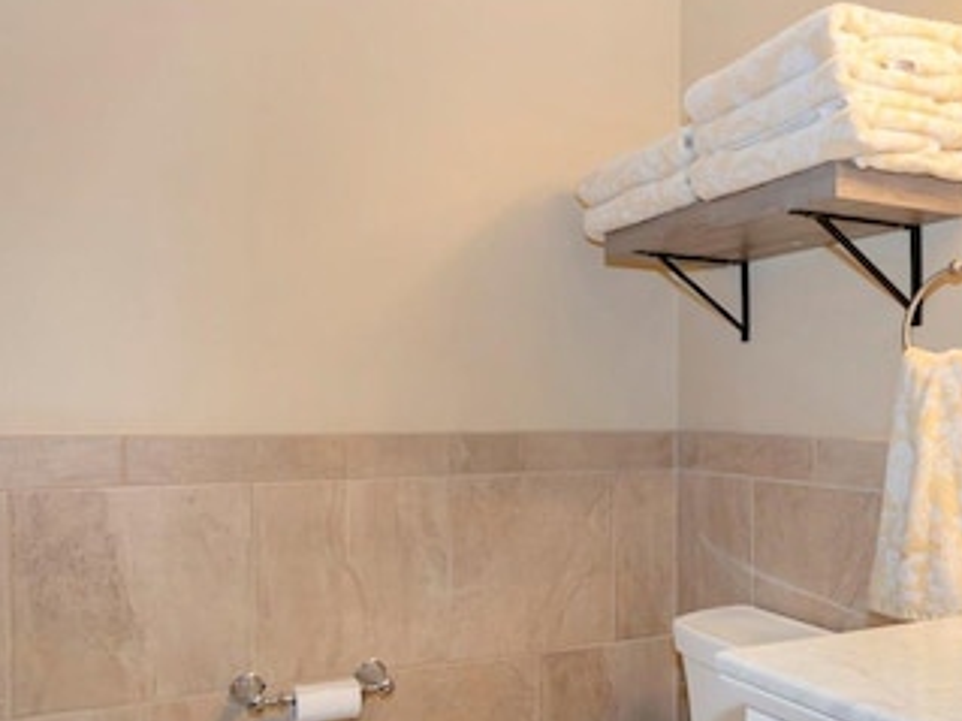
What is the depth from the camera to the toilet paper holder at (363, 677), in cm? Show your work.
Edge pixels: (230, 695), (393, 677)
Real span across the line of sight ≈ 27.9 cm
Span in pixels = sqrt((393 - 230)^2 + (695 - 677)^2) = 164 px
Focal length ≈ 970 px
Distance = focal length * real span / span in pixels = 970 * 27.9 / 164 = 165.0 cm
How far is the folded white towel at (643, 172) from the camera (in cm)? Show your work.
Edge pixels: (576, 196), (692, 142)
Real span across the line of sight ≈ 22.1 cm
Span in pixels = sqrt((692 - 576)^2 + (196 - 142)^2) = 128 px
Distance = focal length * real span / span in pixels = 970 * 22.1 / 128 = 167.5 cm
